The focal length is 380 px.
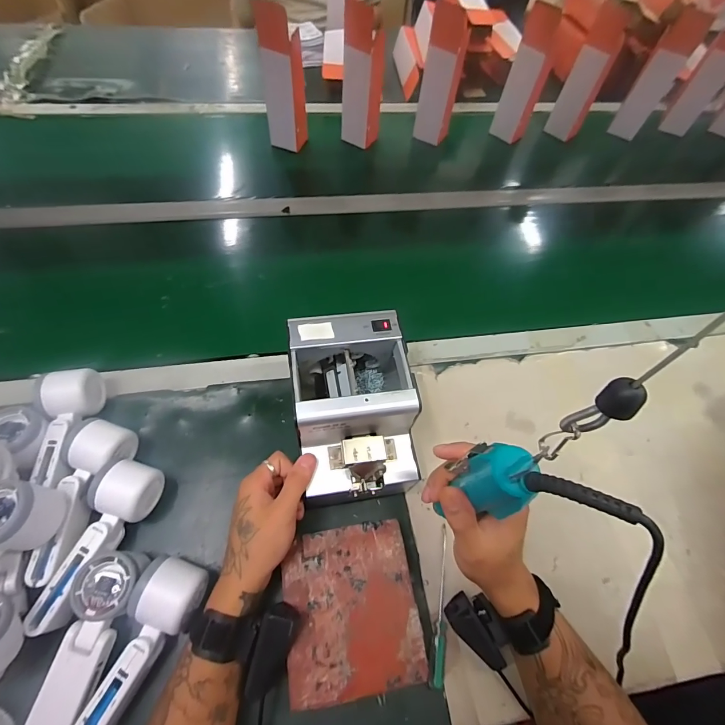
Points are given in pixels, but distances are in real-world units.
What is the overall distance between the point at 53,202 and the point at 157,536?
849mm

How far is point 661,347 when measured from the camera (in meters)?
0.613

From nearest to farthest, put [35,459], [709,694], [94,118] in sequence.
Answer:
[35,459]
[709,694]
[94,118]

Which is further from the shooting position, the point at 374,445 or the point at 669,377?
the point at 669,377

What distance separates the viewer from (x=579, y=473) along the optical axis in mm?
515

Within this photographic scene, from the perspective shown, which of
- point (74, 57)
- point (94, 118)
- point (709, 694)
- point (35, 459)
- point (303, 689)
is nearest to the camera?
point (303, 689)

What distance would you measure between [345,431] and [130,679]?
0.291 m

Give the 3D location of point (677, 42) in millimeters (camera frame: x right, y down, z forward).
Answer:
(637, -649, 777)

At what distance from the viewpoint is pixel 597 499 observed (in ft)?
0.678

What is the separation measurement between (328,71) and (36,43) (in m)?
0.714

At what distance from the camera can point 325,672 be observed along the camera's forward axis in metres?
0.354

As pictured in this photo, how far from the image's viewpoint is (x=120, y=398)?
49.3cm

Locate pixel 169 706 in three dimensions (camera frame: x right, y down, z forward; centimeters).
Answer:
(-15.8, 28.1, 31.3)

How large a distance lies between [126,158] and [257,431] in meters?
0.765

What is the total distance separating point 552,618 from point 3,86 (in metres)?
1.341

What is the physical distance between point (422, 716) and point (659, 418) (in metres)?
0.500

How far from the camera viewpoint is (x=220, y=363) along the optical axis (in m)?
0.550

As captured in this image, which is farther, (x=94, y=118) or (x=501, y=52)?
(x=501, y=52)

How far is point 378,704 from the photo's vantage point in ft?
1.235

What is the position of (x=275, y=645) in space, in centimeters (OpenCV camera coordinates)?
(-7.8, 25.4, 34.5)

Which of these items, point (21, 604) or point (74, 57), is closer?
point (21, 604)

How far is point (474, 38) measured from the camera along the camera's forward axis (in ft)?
3.062

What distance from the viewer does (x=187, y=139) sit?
87.0 centimetres
